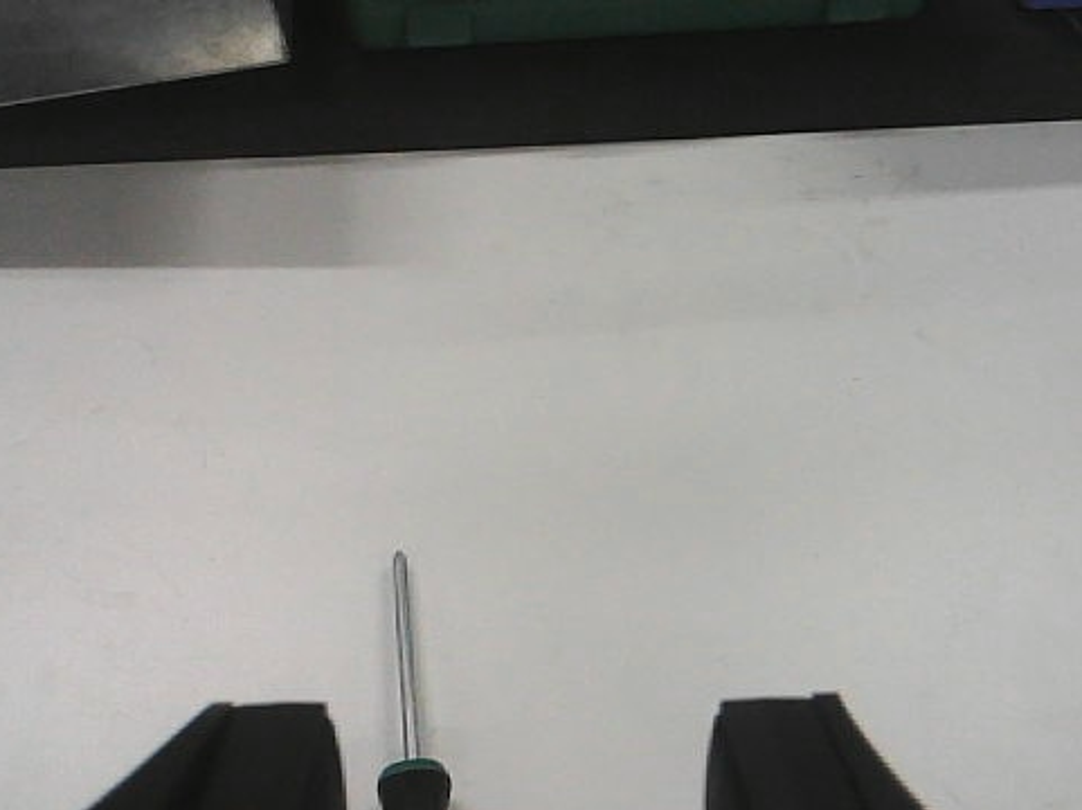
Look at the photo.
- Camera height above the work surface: 38.1 cm
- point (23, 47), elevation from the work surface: 7.7 cm
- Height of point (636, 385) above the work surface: 0.0 cm
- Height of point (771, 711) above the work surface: 28.9 cm
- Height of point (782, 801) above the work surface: 29.5 cm
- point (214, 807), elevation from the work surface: 29.3 cm
